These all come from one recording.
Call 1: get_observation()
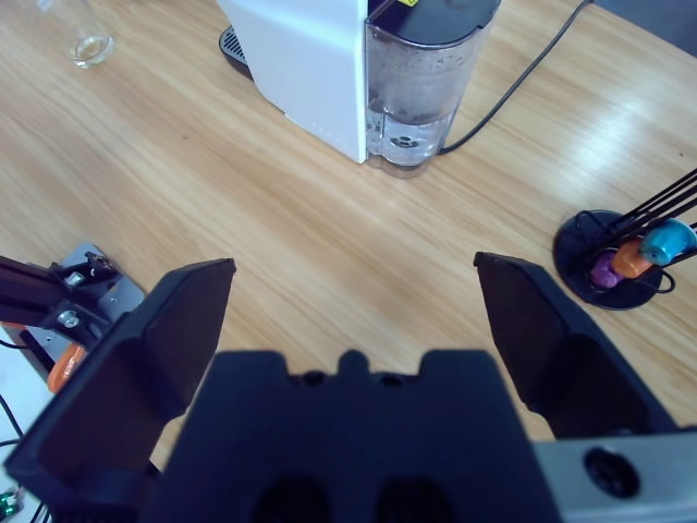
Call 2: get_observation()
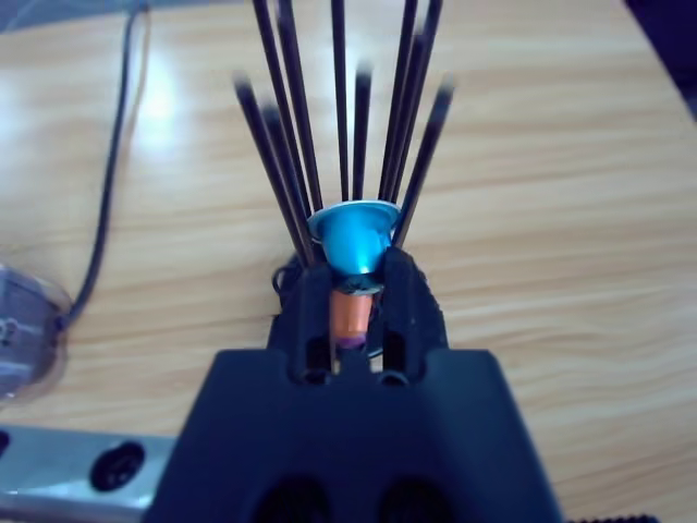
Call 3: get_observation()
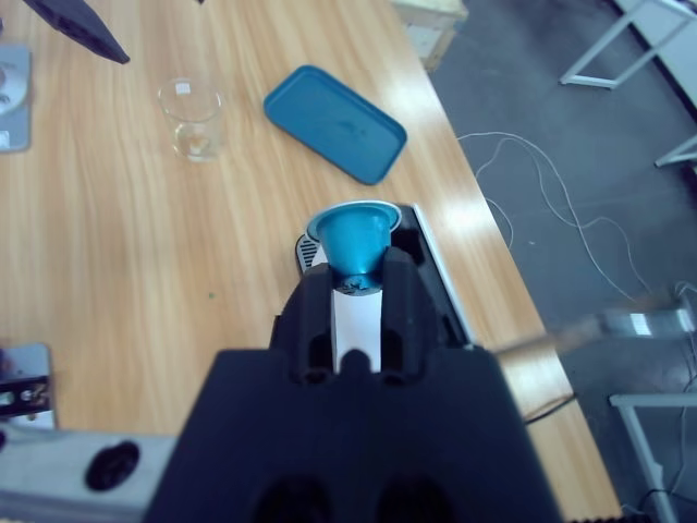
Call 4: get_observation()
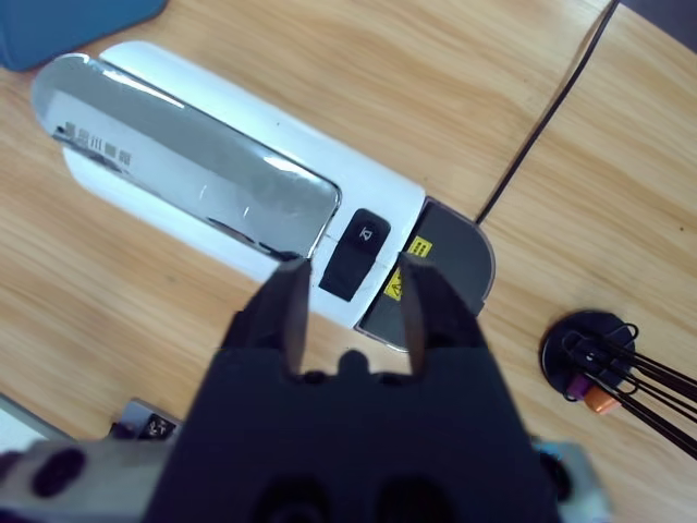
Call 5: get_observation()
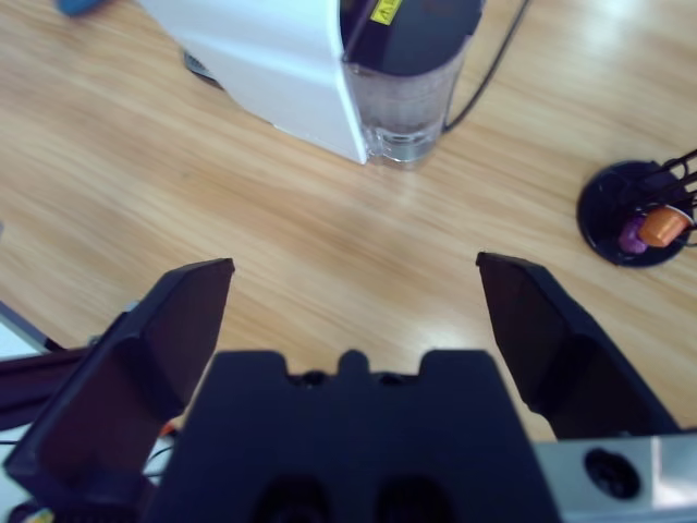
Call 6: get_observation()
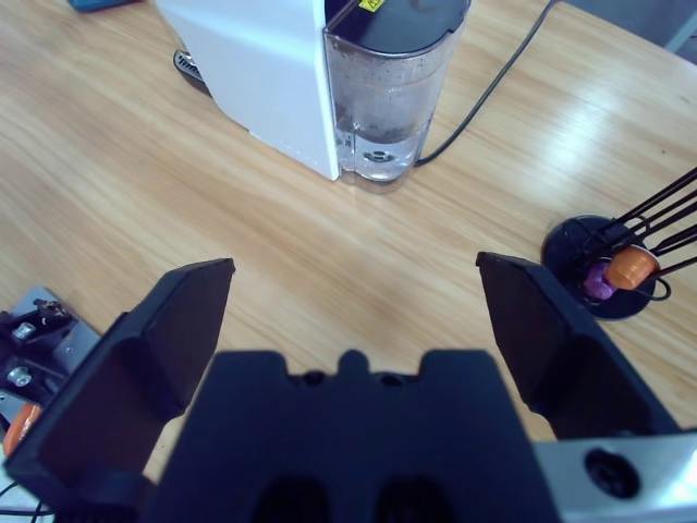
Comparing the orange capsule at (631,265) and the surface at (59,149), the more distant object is the surface at (59,149).
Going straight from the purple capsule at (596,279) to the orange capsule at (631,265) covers 3.2 cm.
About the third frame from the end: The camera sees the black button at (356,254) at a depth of 16.6 cm.
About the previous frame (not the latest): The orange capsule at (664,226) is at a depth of 26.2 cm.
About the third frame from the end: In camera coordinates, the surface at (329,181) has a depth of 16.7 cm.
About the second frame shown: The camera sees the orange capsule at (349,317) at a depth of 17.2 cm.
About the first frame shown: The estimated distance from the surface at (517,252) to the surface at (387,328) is 16.6 cm.
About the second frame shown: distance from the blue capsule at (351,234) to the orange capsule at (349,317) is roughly 7.7 cm
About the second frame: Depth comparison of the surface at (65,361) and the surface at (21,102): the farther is the surface at (21,102).
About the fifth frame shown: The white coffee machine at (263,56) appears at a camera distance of 24.8 cm.
